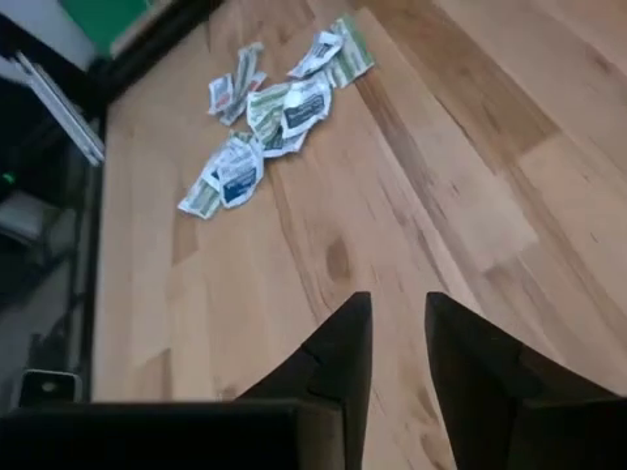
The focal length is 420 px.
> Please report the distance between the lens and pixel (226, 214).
370 millimeters.
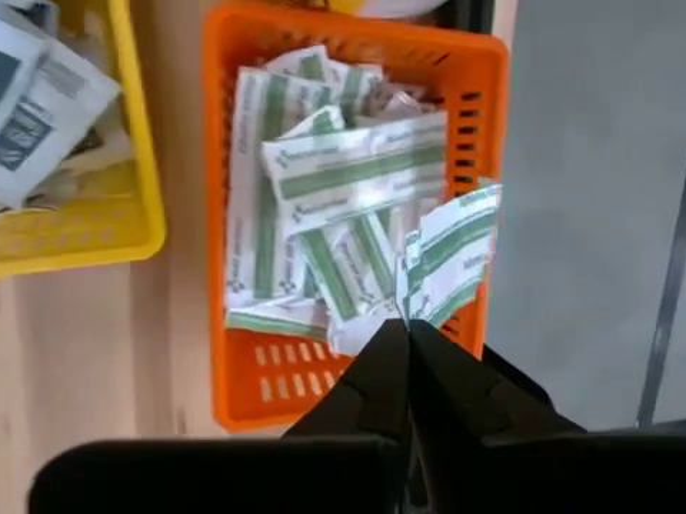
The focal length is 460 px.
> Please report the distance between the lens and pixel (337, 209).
176 millimeters.
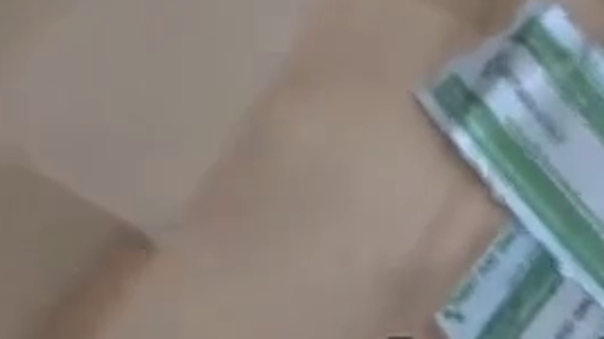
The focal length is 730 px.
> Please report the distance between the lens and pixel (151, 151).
148 millimeters.
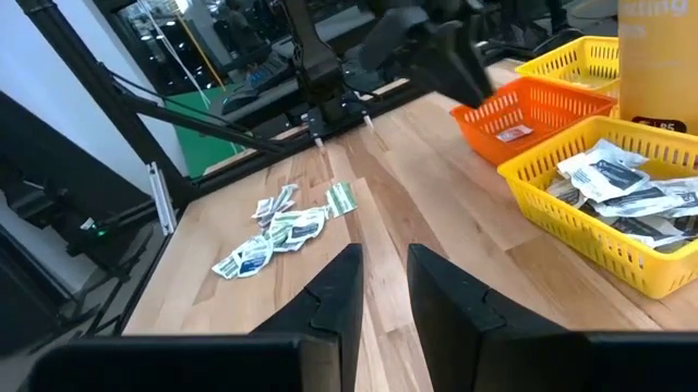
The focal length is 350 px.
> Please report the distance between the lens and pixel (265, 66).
1096 millimeters.
